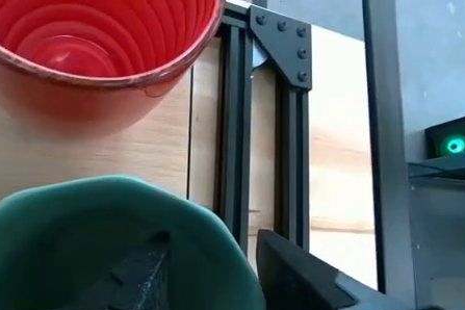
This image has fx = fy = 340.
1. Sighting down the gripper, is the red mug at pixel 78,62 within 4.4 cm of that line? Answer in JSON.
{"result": false}
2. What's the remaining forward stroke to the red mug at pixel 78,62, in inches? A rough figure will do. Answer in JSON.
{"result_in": 4}
